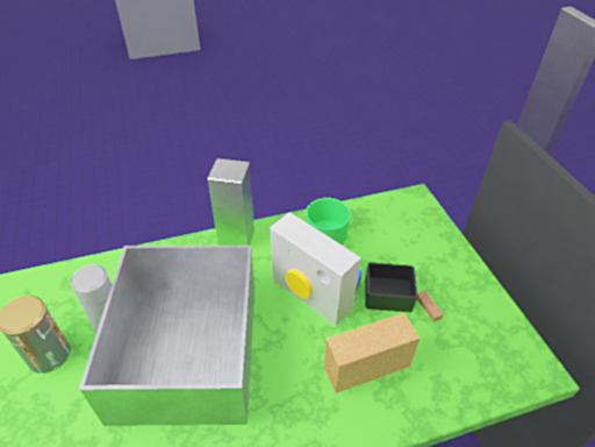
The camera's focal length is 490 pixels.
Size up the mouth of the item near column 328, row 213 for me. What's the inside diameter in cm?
8.1 cm
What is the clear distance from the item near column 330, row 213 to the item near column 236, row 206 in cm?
10.3 cm
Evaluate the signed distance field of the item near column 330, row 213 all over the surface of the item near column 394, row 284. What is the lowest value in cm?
8.4 cm
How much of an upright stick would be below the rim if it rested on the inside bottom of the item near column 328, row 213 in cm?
5.8 cm
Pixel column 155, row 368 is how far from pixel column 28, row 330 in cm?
19.1 cm
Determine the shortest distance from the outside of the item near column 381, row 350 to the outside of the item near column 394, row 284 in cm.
6.1 cm
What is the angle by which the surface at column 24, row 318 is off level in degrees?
1°
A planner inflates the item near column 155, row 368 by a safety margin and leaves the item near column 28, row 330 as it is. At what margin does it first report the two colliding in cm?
8.2 cm
